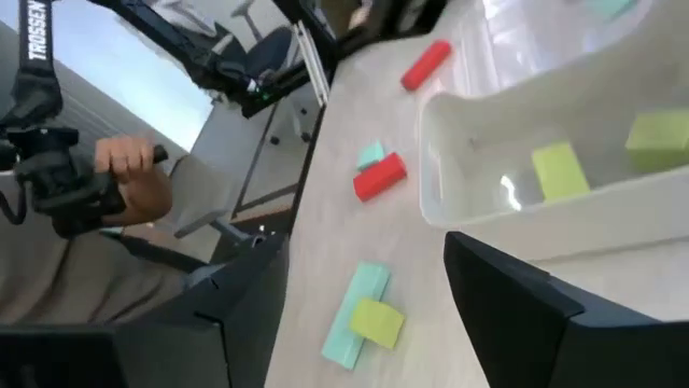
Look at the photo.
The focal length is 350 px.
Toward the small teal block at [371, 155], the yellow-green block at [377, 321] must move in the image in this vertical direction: up.
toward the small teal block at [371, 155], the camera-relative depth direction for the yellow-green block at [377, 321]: farther
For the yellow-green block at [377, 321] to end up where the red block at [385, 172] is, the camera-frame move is 0.8 inches to the right, 4.9 inches up and 4.4 inches forward.
